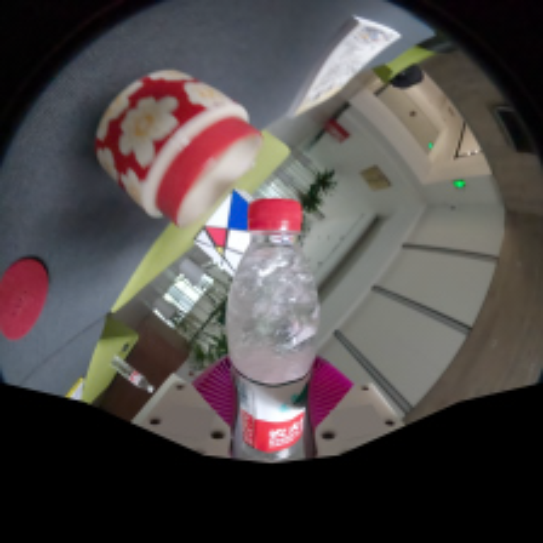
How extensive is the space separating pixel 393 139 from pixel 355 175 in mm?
1904

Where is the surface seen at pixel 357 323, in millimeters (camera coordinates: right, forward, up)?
(1623, 3711, -1000)

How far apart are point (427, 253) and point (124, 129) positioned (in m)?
4.371

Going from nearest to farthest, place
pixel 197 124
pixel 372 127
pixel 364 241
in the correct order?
1. pixel 197 124
2. pixel 372 127
3. pixel 364 241

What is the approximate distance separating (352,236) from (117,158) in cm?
676.0

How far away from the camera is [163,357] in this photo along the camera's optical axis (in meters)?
3.779

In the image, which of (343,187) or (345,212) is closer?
(343,187)

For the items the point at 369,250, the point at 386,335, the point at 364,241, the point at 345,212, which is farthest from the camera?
the point at 345,212

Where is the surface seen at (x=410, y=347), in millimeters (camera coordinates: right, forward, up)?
(1961, 2364, -1087)

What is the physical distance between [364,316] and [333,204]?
489.7cm

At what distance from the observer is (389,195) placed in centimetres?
470.0

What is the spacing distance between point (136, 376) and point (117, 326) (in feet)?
0.850

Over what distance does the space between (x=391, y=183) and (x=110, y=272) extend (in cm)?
555.9

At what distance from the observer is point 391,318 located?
121.02 inches

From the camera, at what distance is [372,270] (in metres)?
4.300

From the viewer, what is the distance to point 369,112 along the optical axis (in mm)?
3063

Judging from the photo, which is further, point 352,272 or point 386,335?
point 352,272

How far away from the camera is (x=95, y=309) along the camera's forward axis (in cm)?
26.5

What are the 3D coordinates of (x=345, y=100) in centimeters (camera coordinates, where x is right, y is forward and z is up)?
(144.9, 293.1, 335.5)

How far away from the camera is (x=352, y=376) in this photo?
2.877m

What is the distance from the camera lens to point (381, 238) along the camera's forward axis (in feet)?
15.658

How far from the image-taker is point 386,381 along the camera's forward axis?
228.5cm

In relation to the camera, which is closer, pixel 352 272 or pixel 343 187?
pixel 352 272
